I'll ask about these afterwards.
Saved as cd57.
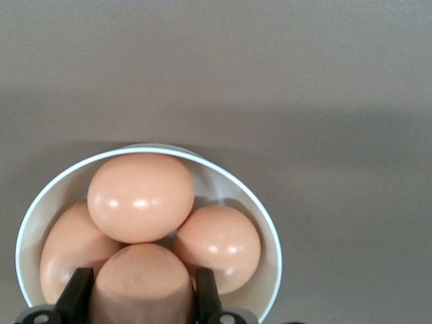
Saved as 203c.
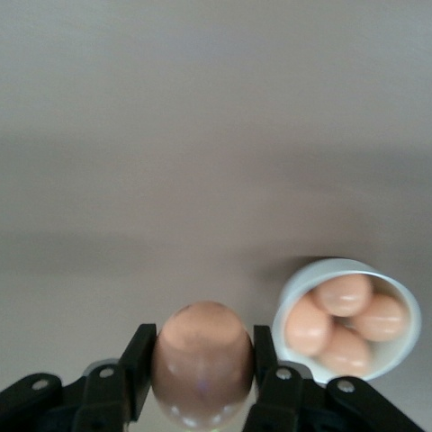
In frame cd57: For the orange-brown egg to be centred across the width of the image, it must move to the right.
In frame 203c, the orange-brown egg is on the right.
